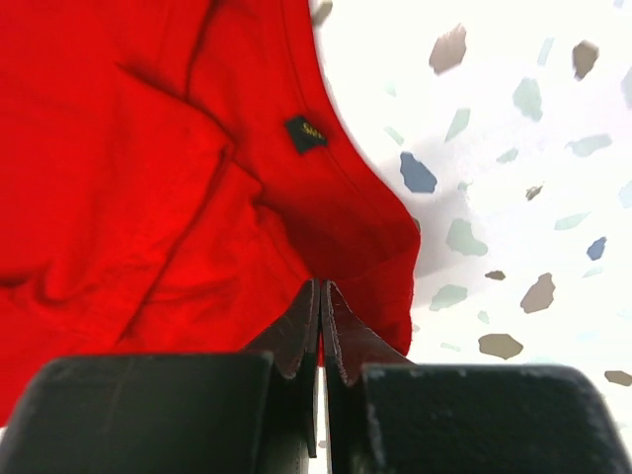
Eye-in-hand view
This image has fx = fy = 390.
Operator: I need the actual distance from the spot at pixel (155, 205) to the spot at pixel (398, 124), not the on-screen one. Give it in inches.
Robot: approx. 5.0 in
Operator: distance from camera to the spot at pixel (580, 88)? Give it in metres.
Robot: approx. 0.147 m
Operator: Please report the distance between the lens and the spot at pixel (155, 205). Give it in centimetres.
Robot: approx. 19.9 cm
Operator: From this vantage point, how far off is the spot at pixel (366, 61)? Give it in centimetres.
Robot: approx. 16.1 cm
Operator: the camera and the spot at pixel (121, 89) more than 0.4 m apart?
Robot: no
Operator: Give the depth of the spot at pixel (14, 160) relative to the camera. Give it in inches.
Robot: approx. 8.7 in
